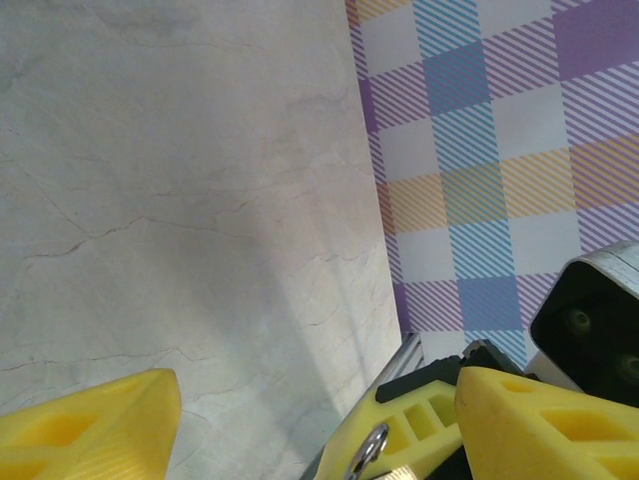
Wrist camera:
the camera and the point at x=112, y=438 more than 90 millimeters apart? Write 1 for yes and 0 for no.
0

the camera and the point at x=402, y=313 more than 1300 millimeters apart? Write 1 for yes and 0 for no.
0

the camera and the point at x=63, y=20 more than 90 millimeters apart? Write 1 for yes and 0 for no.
1

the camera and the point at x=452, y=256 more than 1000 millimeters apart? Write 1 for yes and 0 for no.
0

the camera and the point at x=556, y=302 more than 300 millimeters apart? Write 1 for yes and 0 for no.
0

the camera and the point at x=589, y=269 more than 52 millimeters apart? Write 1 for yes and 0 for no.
1

